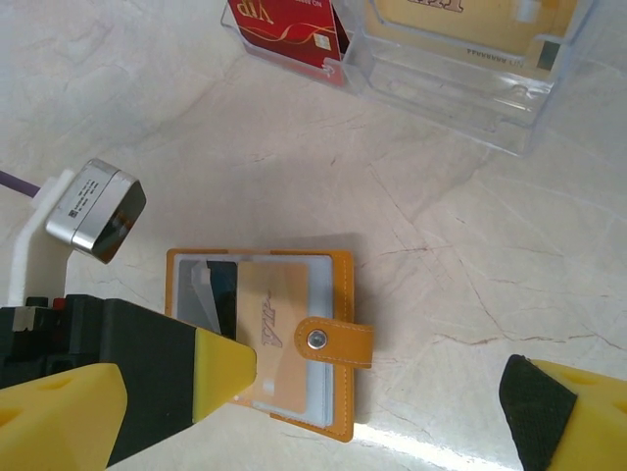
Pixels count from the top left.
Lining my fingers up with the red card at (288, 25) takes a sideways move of 1.4 centimetres left.
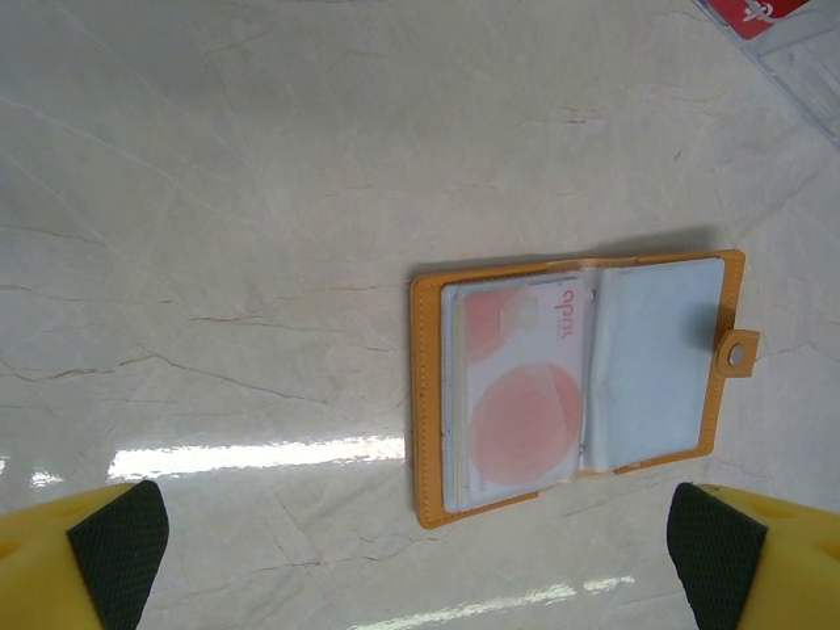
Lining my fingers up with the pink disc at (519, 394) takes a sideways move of 4.2 centimetres right.
